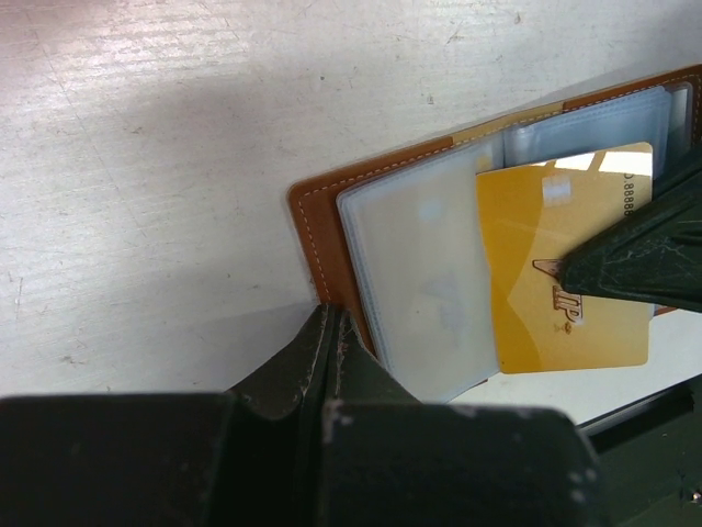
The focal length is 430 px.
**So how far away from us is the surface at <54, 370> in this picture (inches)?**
about 5.0 inches

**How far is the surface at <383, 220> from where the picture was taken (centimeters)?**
about 13.9 centimeters

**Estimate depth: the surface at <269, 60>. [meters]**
about 0.120 meters

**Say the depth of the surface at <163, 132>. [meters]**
about 0.117 meters

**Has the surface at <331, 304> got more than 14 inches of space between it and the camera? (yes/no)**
no

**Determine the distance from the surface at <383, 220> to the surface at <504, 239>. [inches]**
about 1.8 inches

